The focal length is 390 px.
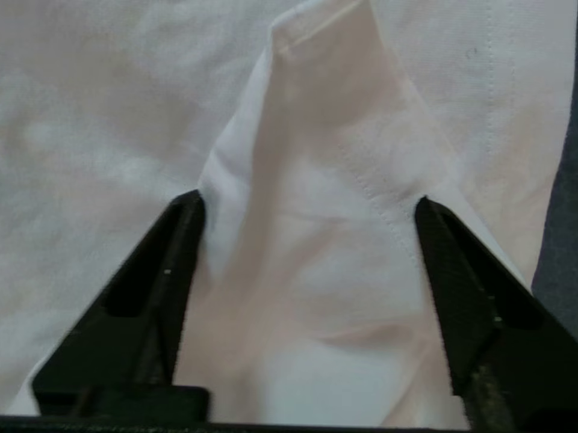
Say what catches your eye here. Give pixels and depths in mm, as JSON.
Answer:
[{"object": "white cloth", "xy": [323, 150], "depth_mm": 116}]

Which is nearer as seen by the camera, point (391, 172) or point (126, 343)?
point (126, 343)

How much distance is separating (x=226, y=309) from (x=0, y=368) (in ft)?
0.242

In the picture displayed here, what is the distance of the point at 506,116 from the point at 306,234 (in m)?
0.075

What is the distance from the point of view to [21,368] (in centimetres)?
12.0

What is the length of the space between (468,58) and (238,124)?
74 millimetres

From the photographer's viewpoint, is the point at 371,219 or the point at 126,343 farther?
the point at 371,219

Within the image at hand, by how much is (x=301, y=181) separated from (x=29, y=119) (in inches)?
3.16

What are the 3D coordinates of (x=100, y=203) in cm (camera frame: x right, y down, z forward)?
(-5.8, -0.4, 11.6)

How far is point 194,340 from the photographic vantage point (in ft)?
0.405

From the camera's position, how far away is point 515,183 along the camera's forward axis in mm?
135

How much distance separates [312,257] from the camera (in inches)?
4.96

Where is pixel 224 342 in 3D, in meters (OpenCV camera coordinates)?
(-0.021, 0.041, 0.125)

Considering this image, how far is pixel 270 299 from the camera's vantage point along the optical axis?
4.84 inches

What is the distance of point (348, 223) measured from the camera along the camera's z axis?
12.1cm

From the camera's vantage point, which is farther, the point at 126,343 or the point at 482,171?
the point at 482,171

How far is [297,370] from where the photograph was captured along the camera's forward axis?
13.4 cm

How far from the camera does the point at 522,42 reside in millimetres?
120
